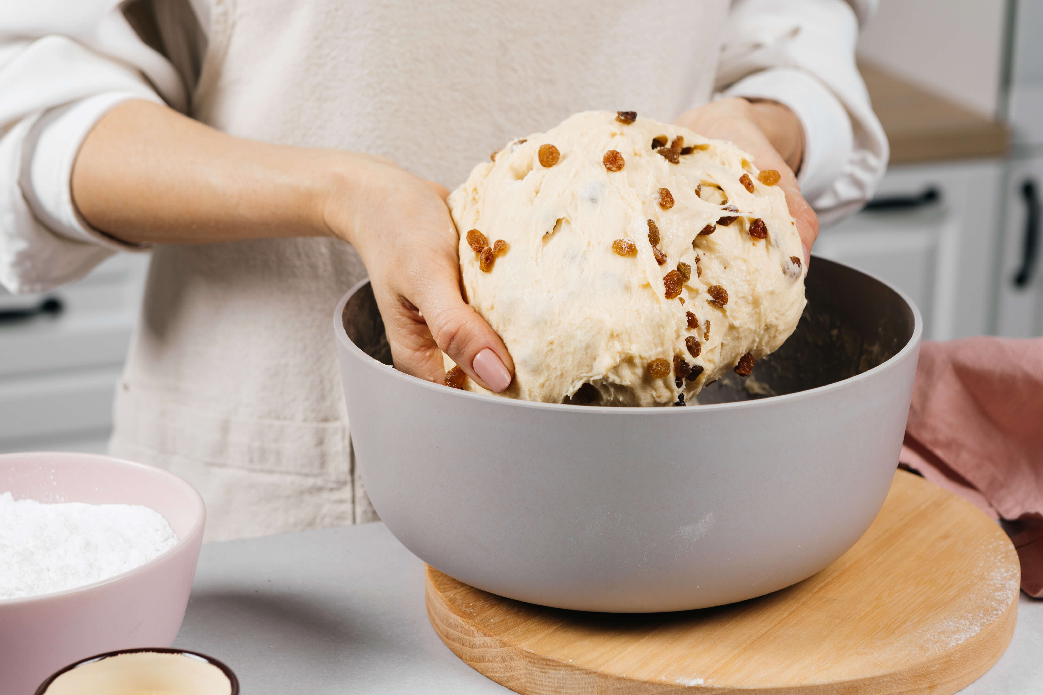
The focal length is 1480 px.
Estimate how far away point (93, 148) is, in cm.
84.7
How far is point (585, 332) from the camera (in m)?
0.680
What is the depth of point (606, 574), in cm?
66.3
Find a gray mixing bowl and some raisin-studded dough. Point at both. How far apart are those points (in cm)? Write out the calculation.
Gray mixing bowl: pixel (643, 463), depth: about 63.8 cm
Raisin-studded dough: pixel (613, 265), depth: about 69.0 cm
Gap in the image plane: about 8.9 cm
Depth gap = 69.0 - 63.8 = 5.2 cm
Total distance = sqrt(gap in the image plane^2 + depth gap^2) = sqrt(8.9^2 + 5.2^2) = 10.3 cm
